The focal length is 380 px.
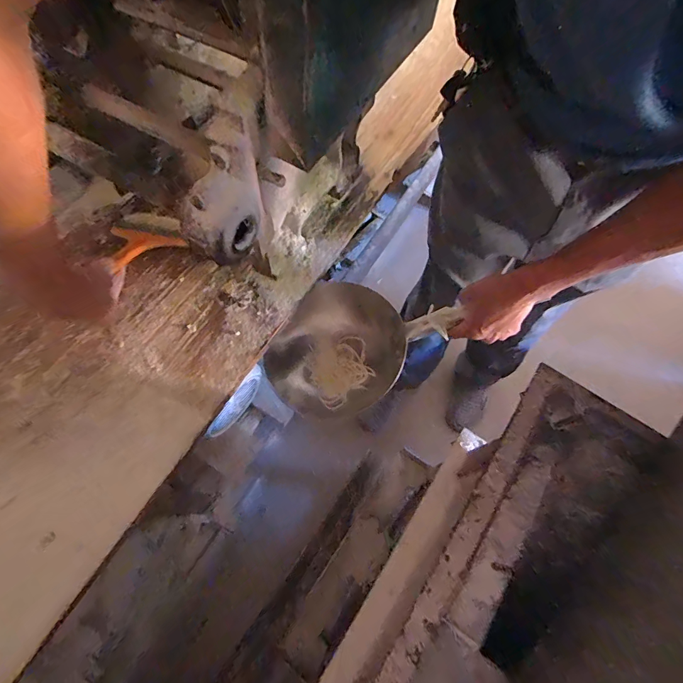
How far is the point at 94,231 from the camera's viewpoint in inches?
23.69

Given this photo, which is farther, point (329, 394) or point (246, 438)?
point (246, 438)

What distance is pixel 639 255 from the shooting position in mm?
405

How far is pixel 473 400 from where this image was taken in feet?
3.670

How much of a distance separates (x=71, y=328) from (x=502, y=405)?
1021 millimetres

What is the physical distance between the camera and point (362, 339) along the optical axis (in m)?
0.665

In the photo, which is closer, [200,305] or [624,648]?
[624,648]

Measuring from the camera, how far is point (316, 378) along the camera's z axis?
64.4 centimetres

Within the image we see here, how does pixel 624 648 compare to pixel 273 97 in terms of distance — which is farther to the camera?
pixel 273 97

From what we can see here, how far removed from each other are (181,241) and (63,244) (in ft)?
0.624

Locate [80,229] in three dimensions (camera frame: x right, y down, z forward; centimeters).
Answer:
(-41.1, -17.6, 59.6)

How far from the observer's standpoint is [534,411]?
36.2 centimetres

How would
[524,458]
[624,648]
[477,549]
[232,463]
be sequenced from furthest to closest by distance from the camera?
[232,463]
[524,458]
[477,549]
[624,648]

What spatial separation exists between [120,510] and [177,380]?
163 mm

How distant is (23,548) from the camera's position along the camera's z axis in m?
0.419

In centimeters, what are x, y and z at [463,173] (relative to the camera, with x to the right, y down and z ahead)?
(18.6, -25.6, 57.6)

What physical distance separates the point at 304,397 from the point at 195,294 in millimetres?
237

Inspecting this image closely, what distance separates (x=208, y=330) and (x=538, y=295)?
44.7cm

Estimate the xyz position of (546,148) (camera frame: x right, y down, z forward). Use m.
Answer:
(0.264, -0.248, 0.488)

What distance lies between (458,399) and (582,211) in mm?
723

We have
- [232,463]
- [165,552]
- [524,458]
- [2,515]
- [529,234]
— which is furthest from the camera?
[232,463]

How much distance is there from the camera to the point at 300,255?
59.9 cm

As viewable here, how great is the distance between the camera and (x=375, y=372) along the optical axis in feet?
2.127
